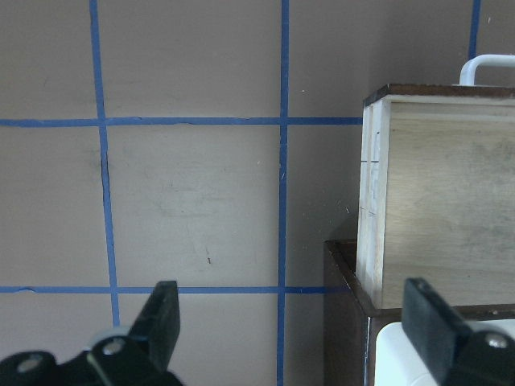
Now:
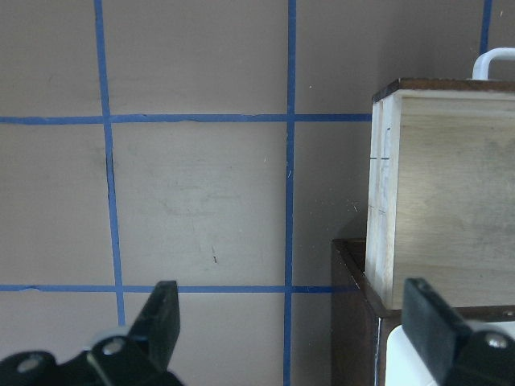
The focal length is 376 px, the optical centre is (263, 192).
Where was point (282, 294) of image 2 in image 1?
[275, 295]
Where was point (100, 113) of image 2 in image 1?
[95, 116]
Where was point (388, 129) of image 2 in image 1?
[377, 133]
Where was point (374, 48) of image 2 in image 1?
[365, 53]
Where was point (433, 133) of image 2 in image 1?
[422, 137]
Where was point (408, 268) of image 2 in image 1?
[397, 269]
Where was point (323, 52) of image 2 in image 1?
[315, 57]
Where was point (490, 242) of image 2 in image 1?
[477, 243]
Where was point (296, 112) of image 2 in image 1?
[289, 115]
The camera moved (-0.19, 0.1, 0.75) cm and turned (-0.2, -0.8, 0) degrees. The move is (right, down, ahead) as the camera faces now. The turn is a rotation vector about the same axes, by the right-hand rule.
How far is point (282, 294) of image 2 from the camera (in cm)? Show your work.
Match in image 1: (275, 295)
Lens distortion: small
With the camera's turn undone = (275, 295) rotated by (0.2, 0.8, 0) degrees = (280, 294)
Shift in x = 280 - 282 = -2 px, too small to triangulate
Depth ≈ 52.7 cm
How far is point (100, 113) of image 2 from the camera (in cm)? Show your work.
Match in image 1: (95, 116)
Lens distortion: small
With the camera's turn undone = (95, 116) rotated by (0.2, 0.8, 0) degrees = (101, 115)
Shift in y = 115 - 113 = 2 px, too small to triangulate
Depth ≈ 48.6 cm
